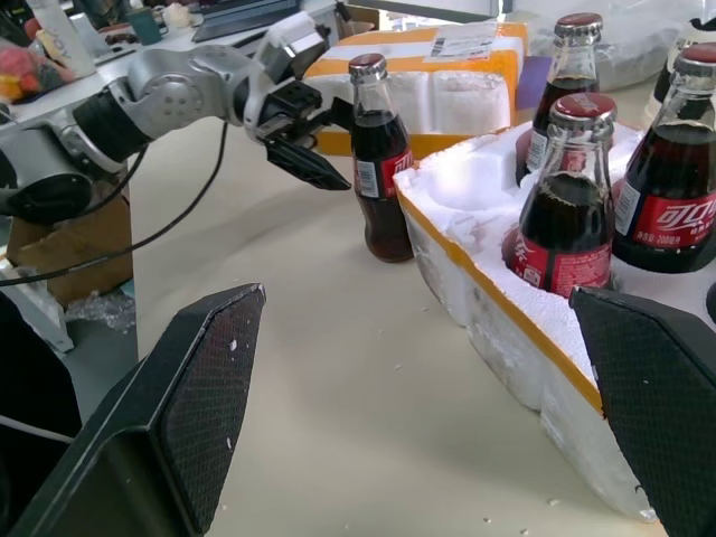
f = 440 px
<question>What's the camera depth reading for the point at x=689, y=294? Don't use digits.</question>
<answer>twenty-four centimetres</answer>
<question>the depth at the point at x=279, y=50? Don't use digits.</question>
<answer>thirty-seven centimetres</answer>
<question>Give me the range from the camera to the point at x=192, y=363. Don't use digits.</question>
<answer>seven centimetres</answer>
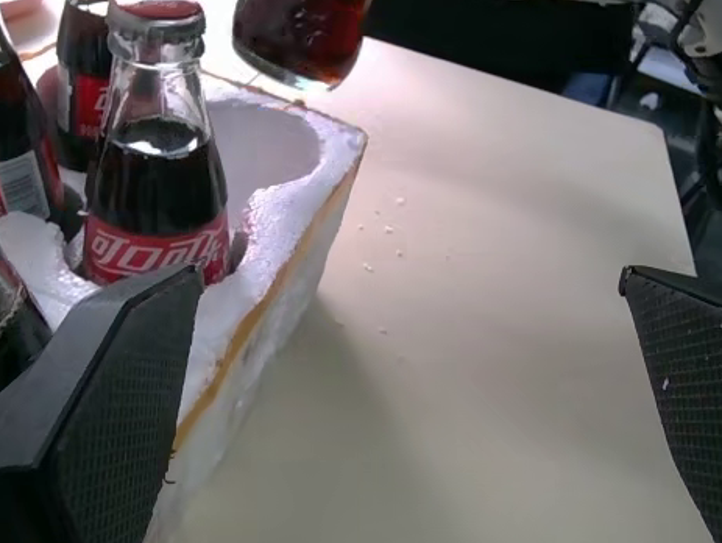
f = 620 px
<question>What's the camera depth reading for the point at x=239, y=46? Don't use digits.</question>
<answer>twenty-eight centimetres</answer>
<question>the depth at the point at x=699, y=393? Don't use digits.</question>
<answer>eight centimetres</answer>
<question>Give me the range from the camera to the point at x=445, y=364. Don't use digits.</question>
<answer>thirty-four centimetres</answer>
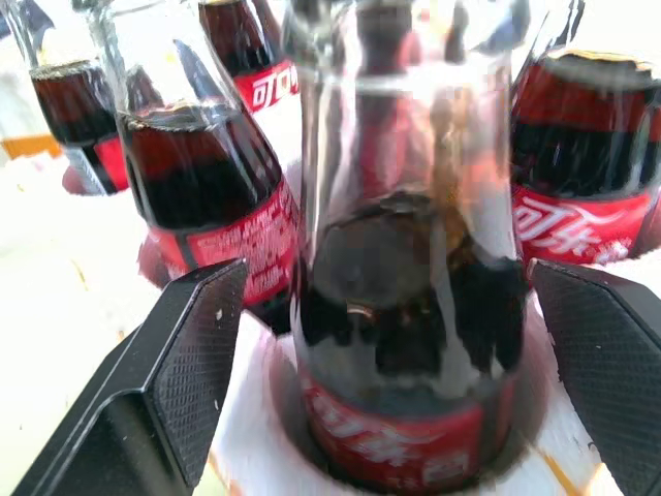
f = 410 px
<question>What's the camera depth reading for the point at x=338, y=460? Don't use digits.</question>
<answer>nine centimetres</answer>
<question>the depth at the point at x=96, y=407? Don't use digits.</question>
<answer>five centimetres</answer>
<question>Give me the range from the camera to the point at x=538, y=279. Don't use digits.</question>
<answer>nine centimetres</answer>
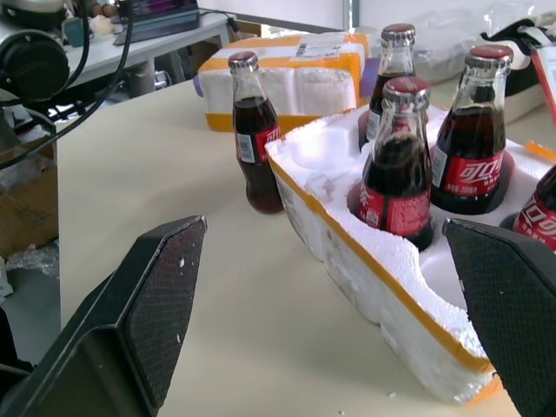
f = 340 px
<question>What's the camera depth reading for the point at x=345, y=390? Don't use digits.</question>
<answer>twenty-six centimetres</answer>
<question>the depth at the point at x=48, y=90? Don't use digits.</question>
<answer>thirty-three centimetres</answer>
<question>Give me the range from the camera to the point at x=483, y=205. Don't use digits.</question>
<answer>twenty-six centimetres</answer>
